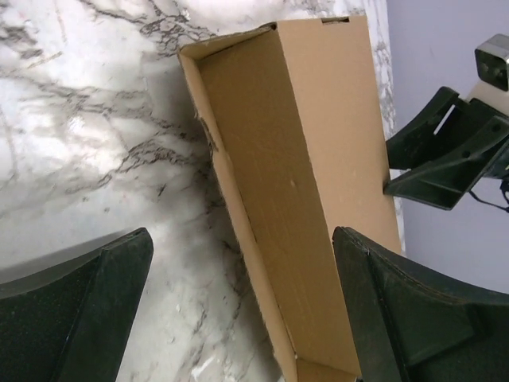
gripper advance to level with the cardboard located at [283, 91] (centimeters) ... 7
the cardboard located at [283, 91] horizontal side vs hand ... right
